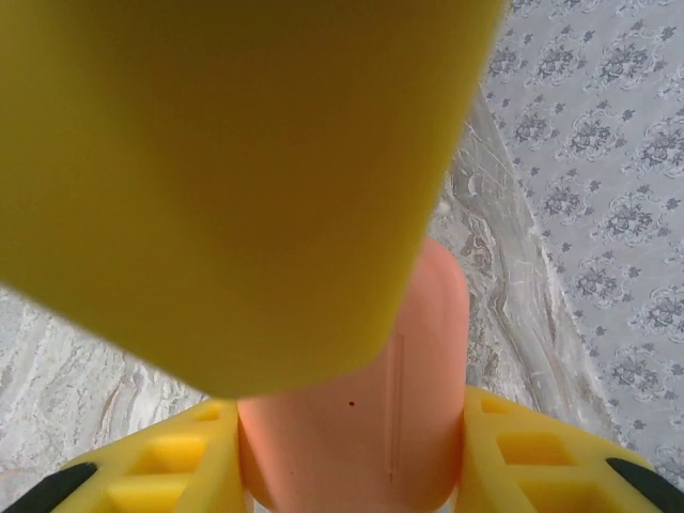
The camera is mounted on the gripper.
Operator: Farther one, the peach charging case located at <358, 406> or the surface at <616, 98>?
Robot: surface at <616, 98>
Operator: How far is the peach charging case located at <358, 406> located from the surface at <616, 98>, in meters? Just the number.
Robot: 0.580
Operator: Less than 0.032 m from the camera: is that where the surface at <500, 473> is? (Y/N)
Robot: N
